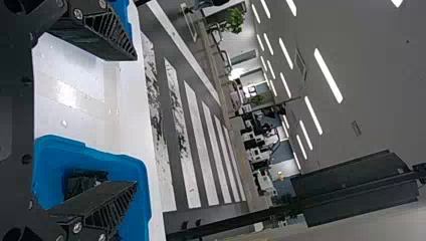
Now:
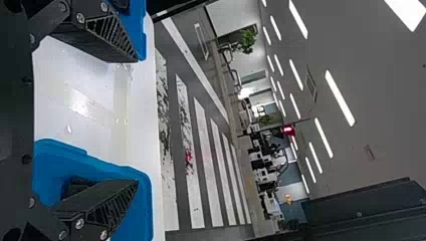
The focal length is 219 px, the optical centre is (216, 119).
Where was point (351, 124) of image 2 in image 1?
[339, 100]
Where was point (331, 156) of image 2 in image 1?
[320, 133]
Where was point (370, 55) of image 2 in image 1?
[357, 32]
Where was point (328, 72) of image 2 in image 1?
[316, 50]
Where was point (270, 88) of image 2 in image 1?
[261, 68]
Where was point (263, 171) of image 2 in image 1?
[256, 150]
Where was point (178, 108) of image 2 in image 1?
[168, 93]
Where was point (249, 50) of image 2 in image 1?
[238, 30]
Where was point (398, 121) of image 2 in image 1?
[383, 96]
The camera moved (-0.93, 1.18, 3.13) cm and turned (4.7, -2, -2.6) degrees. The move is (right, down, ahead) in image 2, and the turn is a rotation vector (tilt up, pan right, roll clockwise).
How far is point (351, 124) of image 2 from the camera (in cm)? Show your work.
In image 1: (339, 100)
Lens distortion: small
Corrected for the turn = (339, 100) rotated by (-4.7, 2, 2.6) degrees = (349, 124)
Disparity in x = 349 - 351 = -2 px, too small to triangulate
Estimated depth ≈ 419.0 cm
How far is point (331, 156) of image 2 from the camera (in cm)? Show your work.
In image 1: (320, 133)
Lens distortion: small
Corrected for the turn = (320, 133) rotated by (-4.7, 2, 2.6) degrees = (329, 157)
Disparity in x = 329 - 331 = -2 px, too small to triangulate
Estimated depth ≈ 629.1 cm
